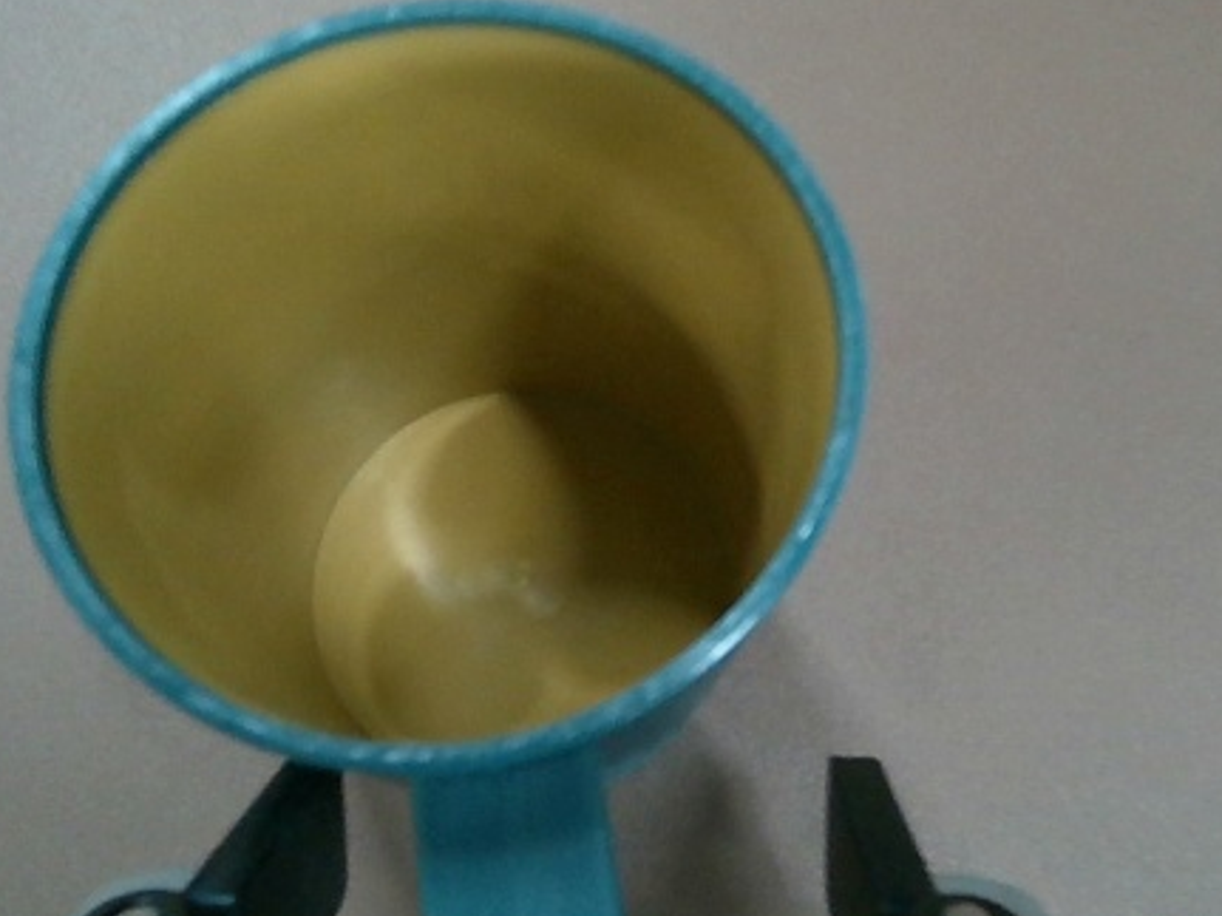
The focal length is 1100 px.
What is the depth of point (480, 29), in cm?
11.6
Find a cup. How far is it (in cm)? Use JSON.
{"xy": [438, 350], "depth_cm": 17.6}
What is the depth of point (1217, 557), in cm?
20.2
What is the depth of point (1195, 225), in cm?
23.1
